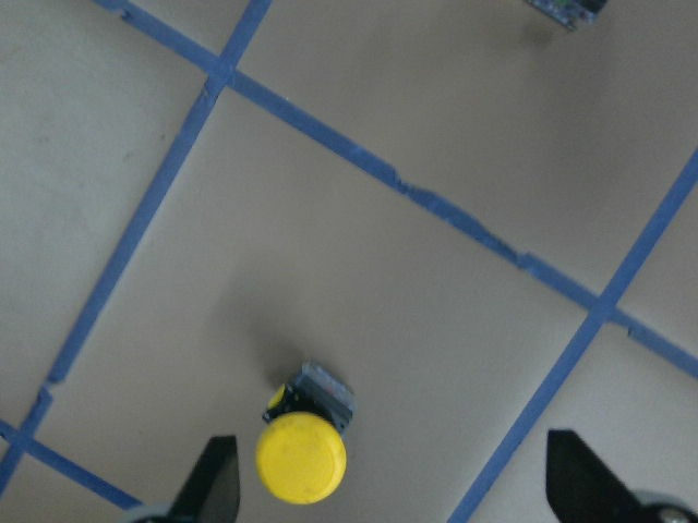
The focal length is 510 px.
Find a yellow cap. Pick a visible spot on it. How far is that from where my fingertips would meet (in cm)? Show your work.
Where the fingertips would meet: at (388, 444), depth ~ 16.0 cm
Yellow cap: at (301, 452), depth ~ 22.1 cm
Ahead = object depth - fingertip depth = 22.1 - 16.0 = 6.1 cm
Right of the fingertips ~ -3.3 cm
Down from the fingertips ~ 2.6 cm
Total distance = sqrt(ahead**2 + right**2 + down**2) = sqrt(6.1**2 + (-3.3)**2 + 2.6**2) = 7.4 cm
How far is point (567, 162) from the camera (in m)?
0.264
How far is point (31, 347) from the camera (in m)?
0.288
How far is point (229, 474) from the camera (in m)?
0.135
